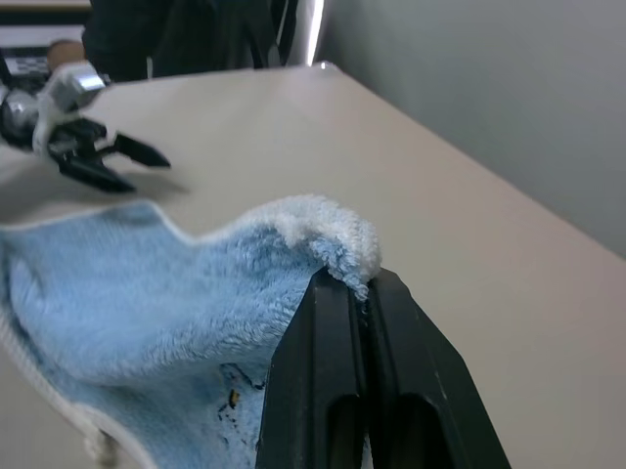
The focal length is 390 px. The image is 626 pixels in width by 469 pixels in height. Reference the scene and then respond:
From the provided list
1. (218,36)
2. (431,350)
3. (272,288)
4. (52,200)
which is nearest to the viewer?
(431,350)

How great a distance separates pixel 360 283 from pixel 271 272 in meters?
0.036

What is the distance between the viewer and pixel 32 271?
1.111 feet

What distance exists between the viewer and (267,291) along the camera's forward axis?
0.107 metres

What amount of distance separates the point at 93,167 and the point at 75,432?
0.262m

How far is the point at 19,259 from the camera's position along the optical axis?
0.348 meters

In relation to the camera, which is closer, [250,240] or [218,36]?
[250,240]

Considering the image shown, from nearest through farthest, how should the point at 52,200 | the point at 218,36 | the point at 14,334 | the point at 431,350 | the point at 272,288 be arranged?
the point at 431,350 → the point at 272,288 → the point at 14,334 → the point at 52,200 → the point at 218,36

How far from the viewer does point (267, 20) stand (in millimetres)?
866

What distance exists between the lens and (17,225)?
0.382m

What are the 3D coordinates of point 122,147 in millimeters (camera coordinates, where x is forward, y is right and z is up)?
(437, -210, 100)

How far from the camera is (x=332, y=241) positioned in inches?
3.37

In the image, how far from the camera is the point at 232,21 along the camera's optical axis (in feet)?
2.716

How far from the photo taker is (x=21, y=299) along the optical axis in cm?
31.2

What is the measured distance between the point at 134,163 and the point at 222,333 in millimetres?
433

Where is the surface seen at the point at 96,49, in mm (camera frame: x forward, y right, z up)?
(877, -484, 425)

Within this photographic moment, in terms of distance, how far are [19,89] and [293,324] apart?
468 millimetres

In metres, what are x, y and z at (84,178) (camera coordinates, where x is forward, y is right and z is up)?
(0.407, -0.236, 0.060)

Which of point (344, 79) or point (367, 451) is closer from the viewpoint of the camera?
point (367, 451)

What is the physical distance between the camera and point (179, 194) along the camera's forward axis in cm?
45.2

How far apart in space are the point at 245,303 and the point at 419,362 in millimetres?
59

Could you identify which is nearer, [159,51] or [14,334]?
[14,334]
